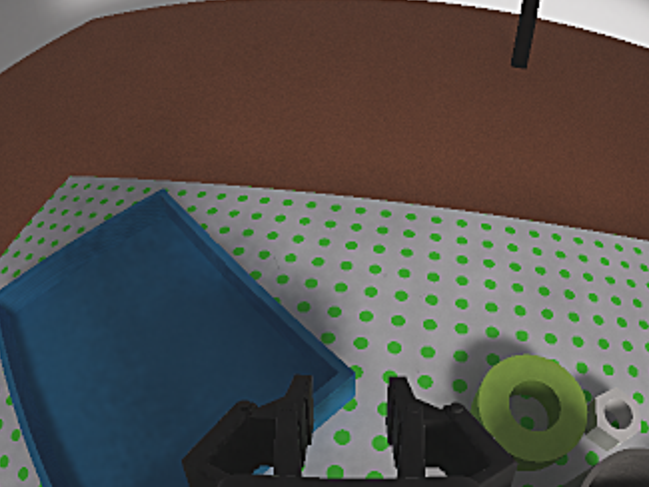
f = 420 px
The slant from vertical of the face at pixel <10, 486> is 90°.
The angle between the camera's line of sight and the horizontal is 44°.
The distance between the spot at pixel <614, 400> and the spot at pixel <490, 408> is 8 centimeters.
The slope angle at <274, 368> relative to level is 0°.
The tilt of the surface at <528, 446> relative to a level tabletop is 0°.
